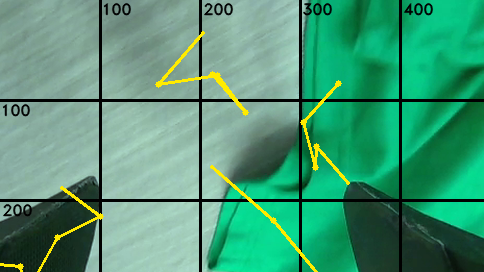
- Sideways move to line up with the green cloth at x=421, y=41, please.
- 8.8 centimeters right.
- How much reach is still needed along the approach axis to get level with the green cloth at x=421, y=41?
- Approximately 6.7 centimeters.
